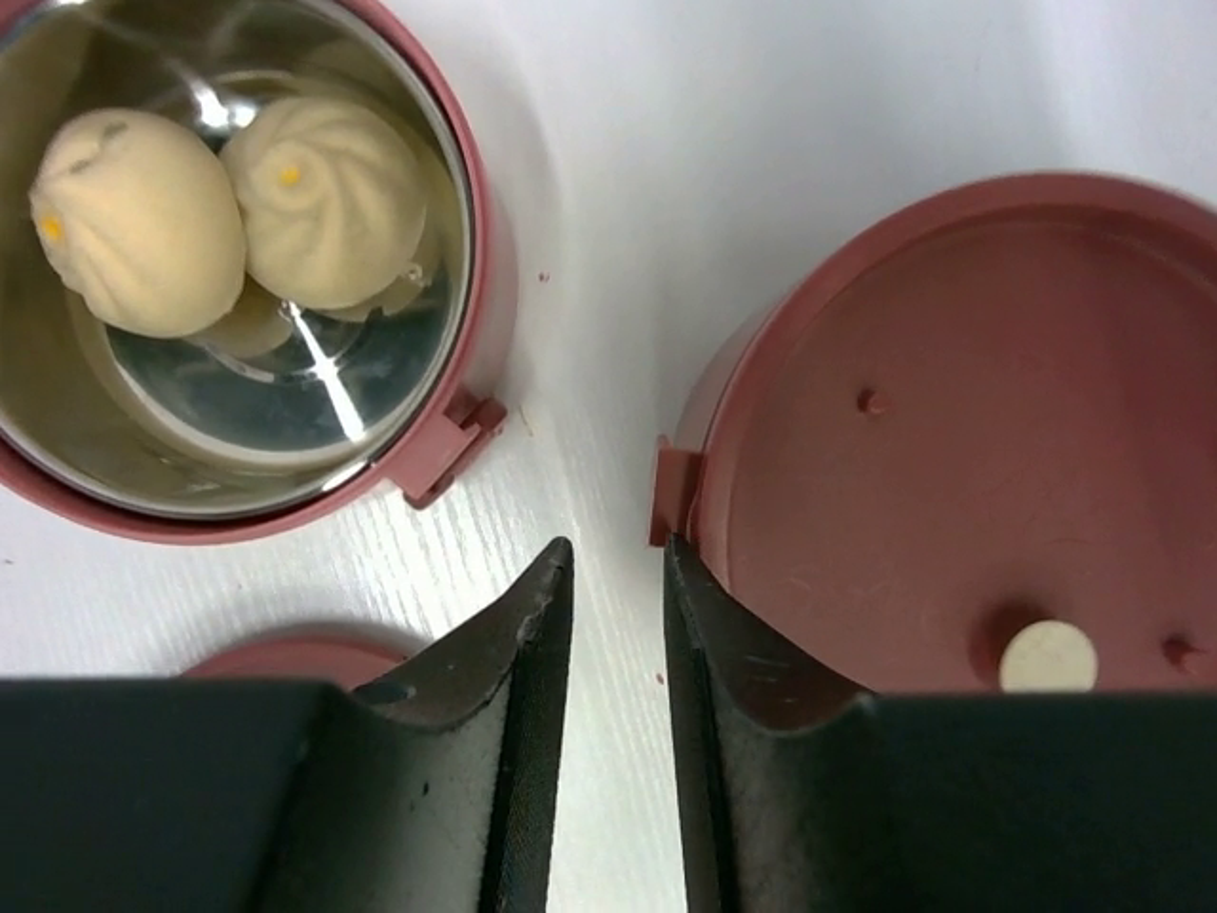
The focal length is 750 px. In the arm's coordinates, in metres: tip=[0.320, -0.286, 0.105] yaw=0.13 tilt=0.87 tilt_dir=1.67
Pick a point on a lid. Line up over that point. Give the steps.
Lid: at (961, 451)
Where the gripper would land: (604, 512)
Error right in the image ≈ 0.072 m
Error up in the image ≈ 0.020 m
Image right, in the arm's axes = (cos(yaw), sin(yaw)) = (cos(0.13), sin(0.13)) = (0.992, 0.130)
Image up, in the arm's axes = (-sin(yaw), cos(yaw)) = (-0.130, 0.992)
Move = error right × image right + error up × image up = 0.072 × (0.992, 0.130) + 0.020 × (-0.130, 0.992) = (0.069, 0.029) m
Target = tip + move = (0.320, -0.286) + (0.069, 0.029) = (0.389, -0.257) m
Distance to move = √(0.069² + 0.029²) = 0.075 m
Lined up before moving (within 0.02 m)? 0.075 ≥ 0.02, so no
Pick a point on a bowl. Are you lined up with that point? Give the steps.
Bowl: at (193, 438)
Where the gripper would land: (604, 512)
Error right in the image ≈ -0.126 m
Error up in the image ≈ 0.025 m
Image right, in the arm's axes = (cos(yaw), sin(yaw)) = (cos(0.13), sin(0.13)) = (0.992, 0.130)
Image up, in the arm's axes = (-sin(yaw), cos(yaw)) = (-0.130, 0.992)
Move = error right × image right + error up × image up = -0.126 × (0.992, 0.130) + 0.025 × (-0.130, 0.992) = (-0.128, 0.008) m
Target = tip + move = (0.320, -0.286) + (-0.128, 0.008) = (0.192, -0.278) m
Distance to move = √((-0.128)² + 0.008²) = 0.128 m
Lined up (within 0.02 m)? 0.128 ≥ 0.02, so no
